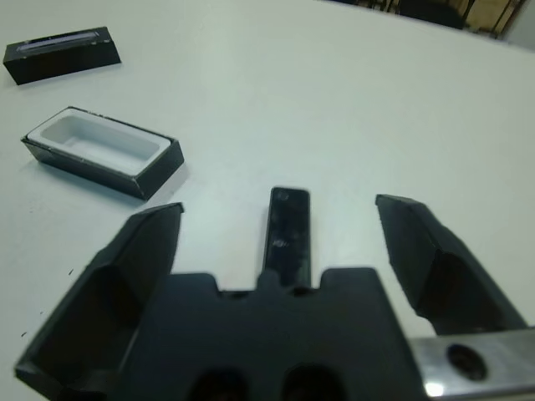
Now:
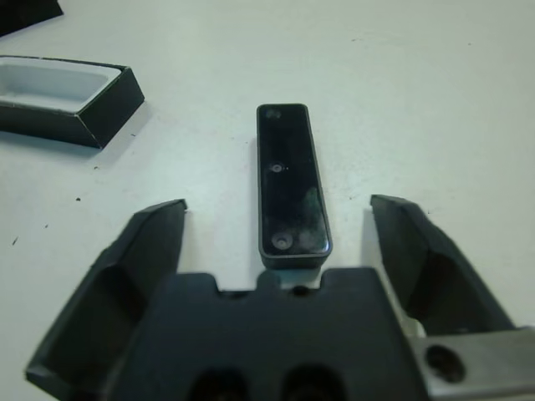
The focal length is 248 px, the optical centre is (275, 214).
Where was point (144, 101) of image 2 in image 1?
[183, 162]
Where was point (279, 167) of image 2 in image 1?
[284, 244]
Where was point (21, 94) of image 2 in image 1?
[82, 141]
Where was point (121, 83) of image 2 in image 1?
[169, 153]
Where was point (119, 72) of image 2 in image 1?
[169, 143]
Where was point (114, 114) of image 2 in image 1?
[160, 175]
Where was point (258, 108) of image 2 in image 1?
[272, 188]
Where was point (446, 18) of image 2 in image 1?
[447, 108]
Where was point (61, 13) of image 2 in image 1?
[119, 62]
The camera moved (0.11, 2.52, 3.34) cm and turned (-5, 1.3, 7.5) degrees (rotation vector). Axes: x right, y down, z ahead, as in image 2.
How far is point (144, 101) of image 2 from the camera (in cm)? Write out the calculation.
In image 1: (183, 162)
Lens distortion: small
Corrected for the turn = (183, 162) rotated by (5, -1.3, -7.5) degrees = (167, 152)
Disparity in y = 152 - 101 = 51 px
Pixels from centre = 152 - 214 = -62 px
Depth = (focal length * move down - pixels from centre * move ahead) / disparity = (248 * 2.52 - (-62) * 3.34) / 51 = (624.96 - (-207.08)) / 51 = 832.04 / 51 = 16.3 cm
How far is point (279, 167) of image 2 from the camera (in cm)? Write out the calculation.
In image 1: (284, 244)
Lens distortion: small
Corrected for the turn = (284, 244) rotated by (5, -1.3, -7.5) degrees = (281, 221)
Disparity in y = 221 - 167 = 54 px
Pixels from centre = 221 - 214 = 7 px
Depth = (focal length * move down - pixels from centre * move ahead) / disparity = (248 * 2.52 - 7 * 3.34) / 54 = (624.96 - 23.38) / 54 = 601.58 / 54 = 11.1 cm
